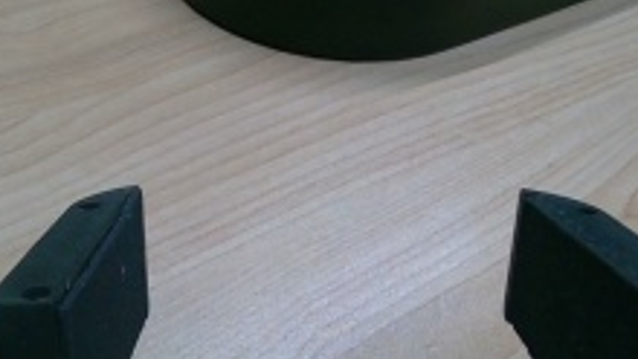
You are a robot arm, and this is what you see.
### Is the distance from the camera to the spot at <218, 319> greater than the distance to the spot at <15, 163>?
No.

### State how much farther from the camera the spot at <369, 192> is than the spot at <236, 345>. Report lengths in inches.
1.7

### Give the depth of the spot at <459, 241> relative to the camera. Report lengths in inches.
7.2

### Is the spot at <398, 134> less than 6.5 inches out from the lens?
No.

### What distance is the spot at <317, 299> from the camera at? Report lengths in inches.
6.4

